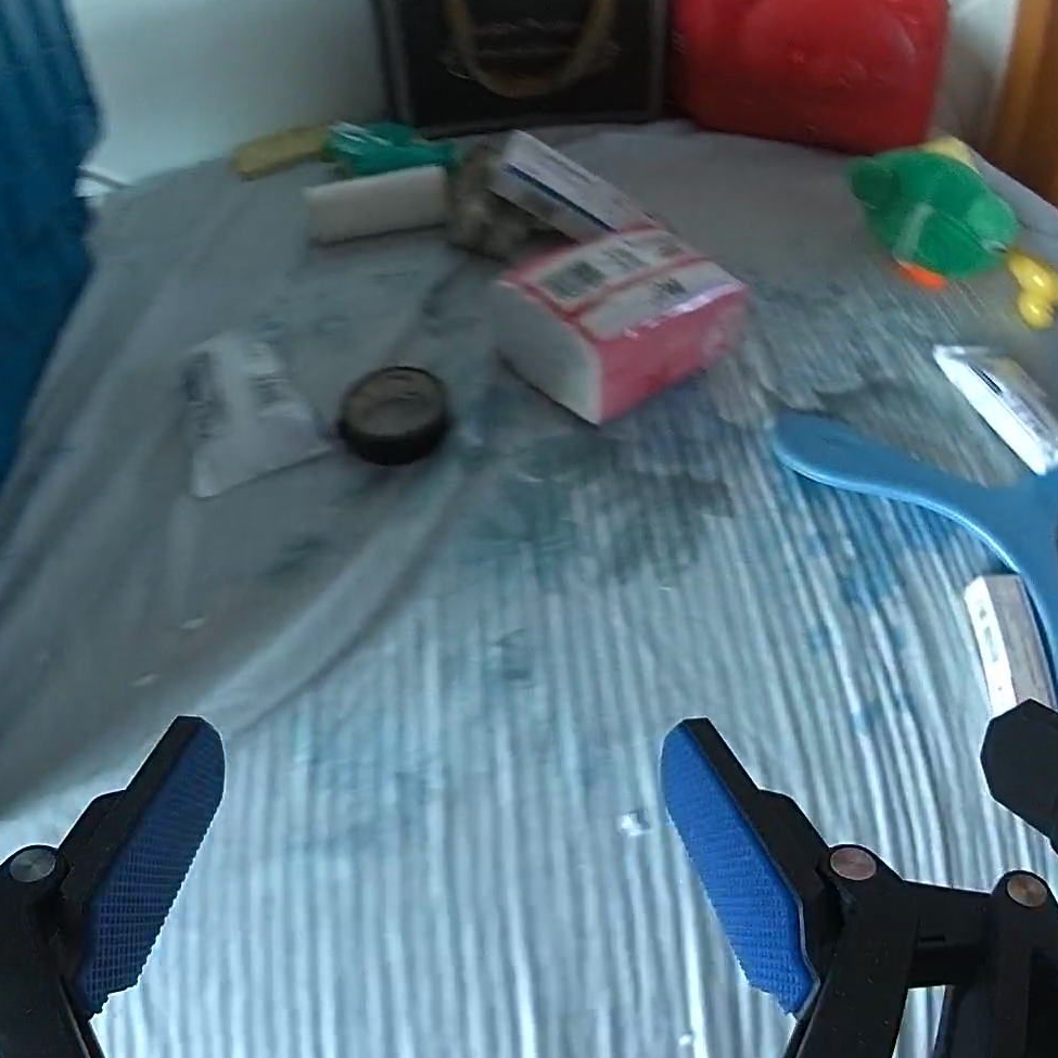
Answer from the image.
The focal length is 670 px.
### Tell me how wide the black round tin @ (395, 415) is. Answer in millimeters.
57 mm or so.

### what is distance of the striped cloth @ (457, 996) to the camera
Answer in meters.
0.192 m, roughly.

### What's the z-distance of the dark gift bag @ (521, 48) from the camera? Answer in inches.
The dark gift bag @ (521, 48) sits about 19.2 in away.

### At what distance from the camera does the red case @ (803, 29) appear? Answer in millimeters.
Around 406 mm.

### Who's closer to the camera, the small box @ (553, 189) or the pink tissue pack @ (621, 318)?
Looks like the pink tissue pack.

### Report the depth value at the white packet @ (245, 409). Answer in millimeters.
I'd estimate 338 mm.

